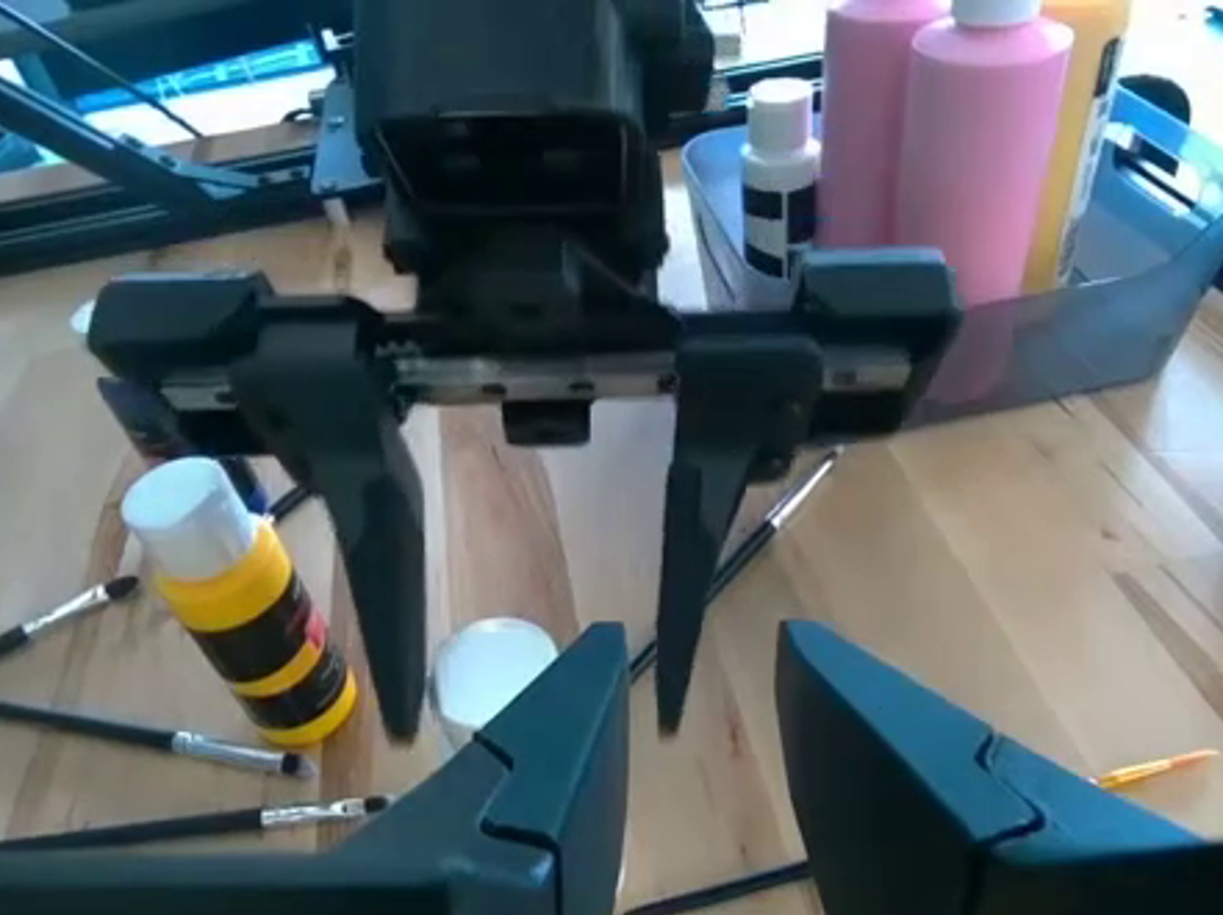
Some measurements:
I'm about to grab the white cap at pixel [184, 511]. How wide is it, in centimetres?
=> 2.5
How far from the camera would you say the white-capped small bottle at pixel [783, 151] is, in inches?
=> 13.4
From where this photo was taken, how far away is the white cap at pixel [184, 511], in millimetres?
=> 225
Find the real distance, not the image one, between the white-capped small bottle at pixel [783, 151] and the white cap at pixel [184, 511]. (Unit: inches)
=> 9.7
